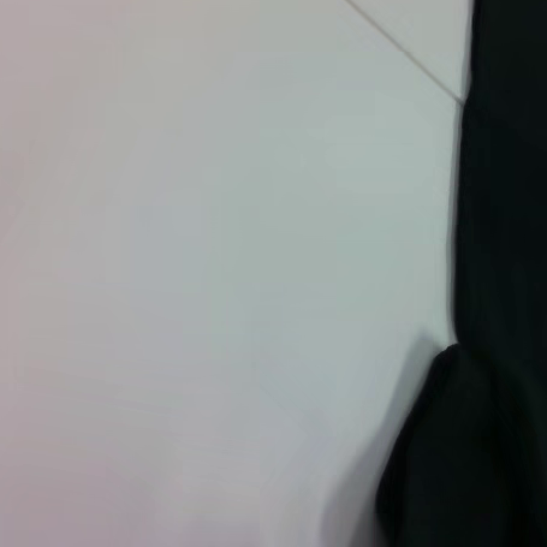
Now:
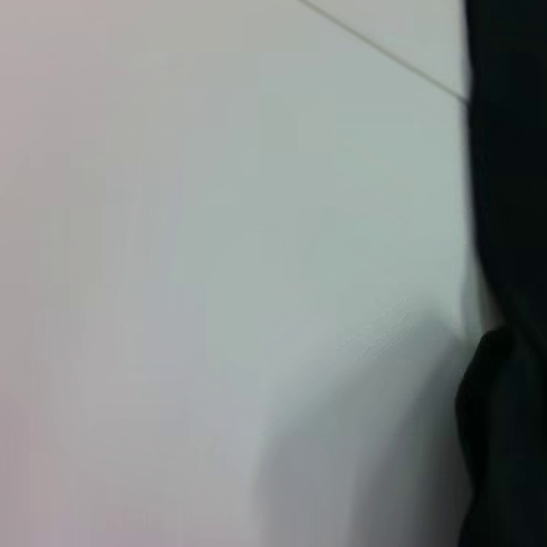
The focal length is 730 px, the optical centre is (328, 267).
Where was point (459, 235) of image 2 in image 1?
[435, 219]
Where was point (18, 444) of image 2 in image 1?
out of view
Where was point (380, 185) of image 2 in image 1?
[367, 159]
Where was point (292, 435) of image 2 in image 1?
[260, 381]
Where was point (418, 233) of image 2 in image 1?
[398, 211]
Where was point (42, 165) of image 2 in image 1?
[48, 79]
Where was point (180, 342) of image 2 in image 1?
[165, 275]
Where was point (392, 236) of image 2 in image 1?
[373, 209]
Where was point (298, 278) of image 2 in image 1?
[282, 234]
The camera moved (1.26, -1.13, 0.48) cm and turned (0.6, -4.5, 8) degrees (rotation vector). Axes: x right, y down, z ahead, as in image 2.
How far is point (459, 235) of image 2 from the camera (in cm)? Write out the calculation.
In image 1: (435, 219)
Lens distortion: small
With the camera's turn undone = (435, 219) rotated by (-0.6, 4.5, -8) degrees = (487, 207)
Shift in x = 487 − 459 = 28 px
Pixels from centre = 487 − 328 = 159 px
Depth = (focal length × move right − pixels from centre × move ahead) ÷ shift = (730 × 1.26 − 159 × 0.48) ÷ 28 = (919.8 − 76.32) ÷ 28 = 843.48 ÷ 28 = 30.1 cm
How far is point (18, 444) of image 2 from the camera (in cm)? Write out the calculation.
In image 1: out of view, so can't triangulate
Depth by eye ≈ 17.0 cm
